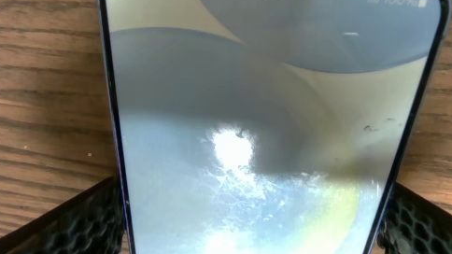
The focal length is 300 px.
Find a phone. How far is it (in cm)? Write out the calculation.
Pixel: (270, 52)
Opposite edges: (110, 101), (420, 101)
Size in the image = 420 - 110 = 310 px
Real size ≈ 8.1 cm
Distance from the camera = focal length * real size / size in the image = 300 * 8.1 / 310 = 7.8 cm
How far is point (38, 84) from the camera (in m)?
0.081
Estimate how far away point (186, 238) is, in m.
0.096
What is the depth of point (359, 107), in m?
0.078
